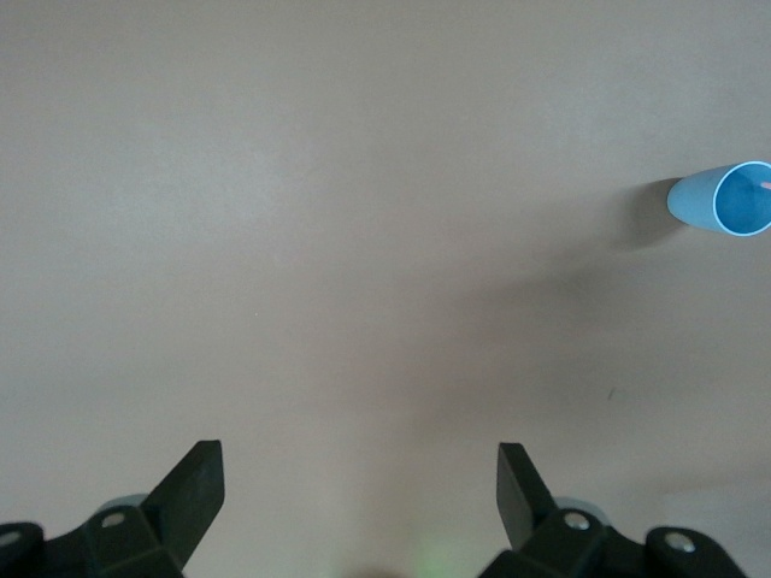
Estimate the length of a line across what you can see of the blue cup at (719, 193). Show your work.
True size ≈ 7.1 cm
Endpoints: (719, 167), (719, 231)
Size in the image = 231 - 167 = 64 px
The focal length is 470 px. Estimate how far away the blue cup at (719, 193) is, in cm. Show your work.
Distance = focal length × true size / size in the image = 470 × 7.1 / 64 = 52.1 cm
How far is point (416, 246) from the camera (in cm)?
60.1
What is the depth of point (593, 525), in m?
0.102
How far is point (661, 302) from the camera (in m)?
0.621
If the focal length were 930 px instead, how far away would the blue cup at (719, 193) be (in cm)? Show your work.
Distance = focal length × true size / size in the image = 930 × 7.1 / 64 = 103.2 cm
